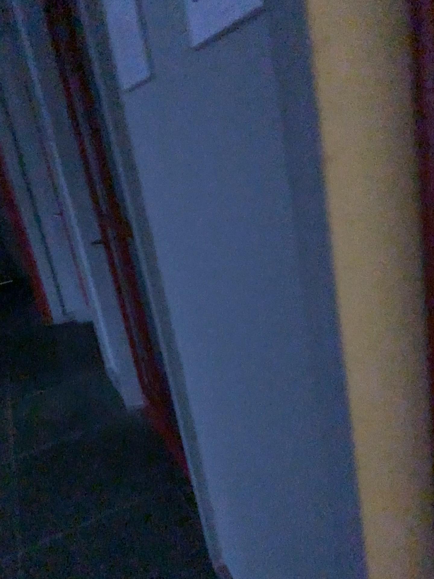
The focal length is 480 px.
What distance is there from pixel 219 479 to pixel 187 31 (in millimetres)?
1104

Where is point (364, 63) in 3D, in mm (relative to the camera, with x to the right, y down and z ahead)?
(134, -198, 435)

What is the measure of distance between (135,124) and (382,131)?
2.46ft

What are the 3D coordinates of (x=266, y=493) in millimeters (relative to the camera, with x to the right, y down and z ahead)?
(104, 428, 983)

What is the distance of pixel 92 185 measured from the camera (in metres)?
2.14

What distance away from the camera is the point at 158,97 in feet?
3.02

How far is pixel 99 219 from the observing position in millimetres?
2236

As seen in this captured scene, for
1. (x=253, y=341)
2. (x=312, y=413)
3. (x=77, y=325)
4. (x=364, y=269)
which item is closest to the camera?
(x=364, y=269)

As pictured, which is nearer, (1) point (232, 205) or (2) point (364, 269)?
(2) point (364, 269)

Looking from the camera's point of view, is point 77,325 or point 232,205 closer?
point 232,205

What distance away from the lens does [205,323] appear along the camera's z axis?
1.04m

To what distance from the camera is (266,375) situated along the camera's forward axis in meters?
0.81

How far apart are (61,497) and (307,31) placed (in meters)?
2.17

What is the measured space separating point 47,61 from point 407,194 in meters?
2.17

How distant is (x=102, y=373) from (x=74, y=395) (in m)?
0.30

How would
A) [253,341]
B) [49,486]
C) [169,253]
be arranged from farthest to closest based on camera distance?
[49,486] > [169,253] > [253,341]

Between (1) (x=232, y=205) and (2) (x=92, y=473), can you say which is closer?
(1) (x=232, y=205)

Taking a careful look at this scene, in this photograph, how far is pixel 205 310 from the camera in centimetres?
102

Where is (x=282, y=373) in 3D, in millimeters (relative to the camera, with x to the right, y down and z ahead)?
(104, 141, 754)

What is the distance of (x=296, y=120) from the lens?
1.58ft

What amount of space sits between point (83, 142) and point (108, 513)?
60.3 inches

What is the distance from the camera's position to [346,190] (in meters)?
0.47

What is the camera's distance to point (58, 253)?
13.7 ft
